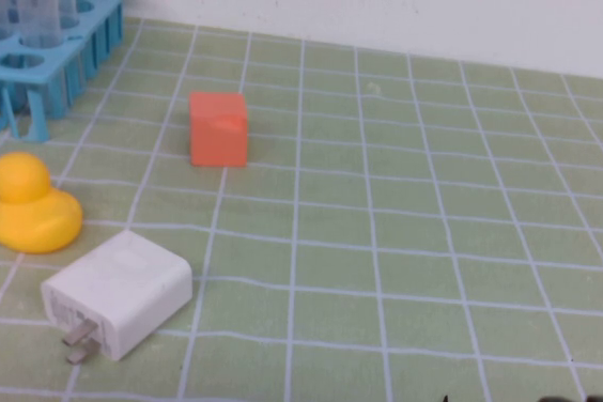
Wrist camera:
**If the image were rotated 180 degrees, which side would the white plug be on, right or left?
A: left B: right**
B

**If this photo were printed on thin paper, held up to a light and viewed from the back, on which side would the duck be: left or right?
A: left B: right**
B

**Gust hitting the duck on its outward-facing side: would it move right or left in the photo?
A: left B: right**
B

**Suppose two grippers wait at opposite side edges of the image. Which one, left or right, has the longer reach to the white plug?
A: left B: right**
B

